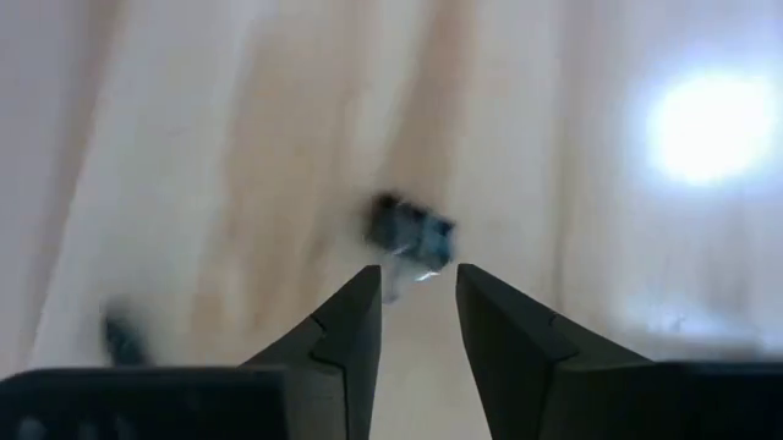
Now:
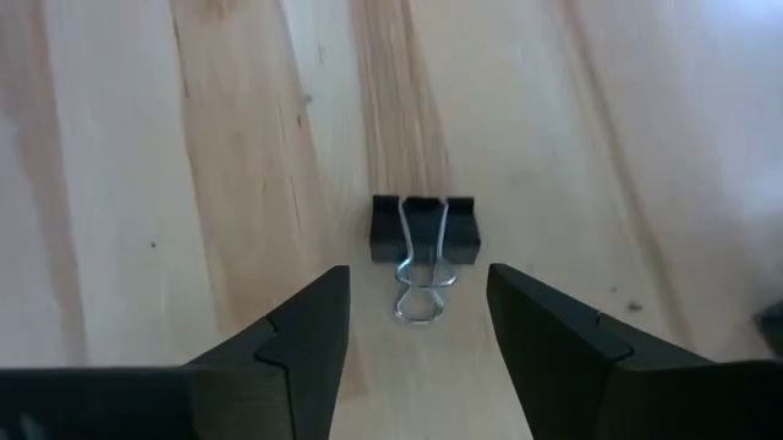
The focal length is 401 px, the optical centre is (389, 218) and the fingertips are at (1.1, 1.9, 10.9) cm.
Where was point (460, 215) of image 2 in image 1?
[444, 232]
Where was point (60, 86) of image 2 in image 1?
out of view
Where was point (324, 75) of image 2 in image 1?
[387, 71]
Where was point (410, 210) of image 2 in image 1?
[404, 214]
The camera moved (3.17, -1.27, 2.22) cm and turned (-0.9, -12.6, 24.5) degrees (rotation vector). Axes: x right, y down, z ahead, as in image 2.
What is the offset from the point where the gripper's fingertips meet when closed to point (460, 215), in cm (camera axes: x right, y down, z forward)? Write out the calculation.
Same point in image 1: (444, 232)
Lens distortion: small
With the camera's turn undone = (444, 232) rotated by (0.9, 12.6, -24.5) degrees = (535, 182)
Disparity in x = 535 - 460 = 75 px
Pixels from centre = 535 - 389 = 146 px
Depth = (focal length * move right - pixels from centre * move ahead) / disparity = (401 * 3.17 - 146 * 2.22) / 75 = (1271.17 - 324.12) / 75 = 947.05 / 75 = 12.6 cm
Right of the camera = (x - centre x) * depth / focal length = (460 - 389) * 12.6 / 401 = 2.2 cm
Down from the camera = (y - centre y) * depth / focal length = (215 - 218) * 12.6 / 401 = -0.1 cm
Offset = (right, down, depth) - fingertips = (2.2, -0.1, 12.6) - (1.1, 1.9, 10.9) = (1.1, -2.0, 1.7) cm
Between the fingers? no
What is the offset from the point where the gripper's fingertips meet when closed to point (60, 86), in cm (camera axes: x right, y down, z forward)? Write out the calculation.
Same point in image 1: out of view, so can't triangulate
Depth by eye ≈ 14.6 cm
Right of the camera ≈ -12.2 cm
Down from the camera ≈ -4.9 cm
Offset = (right, down, depth) - fingertips = (-12.2, -4.9, 14.6) - (1.1, 1.9, 10.9) = (-13.3, -6.8, 3.7) cm
Between the fingers? no
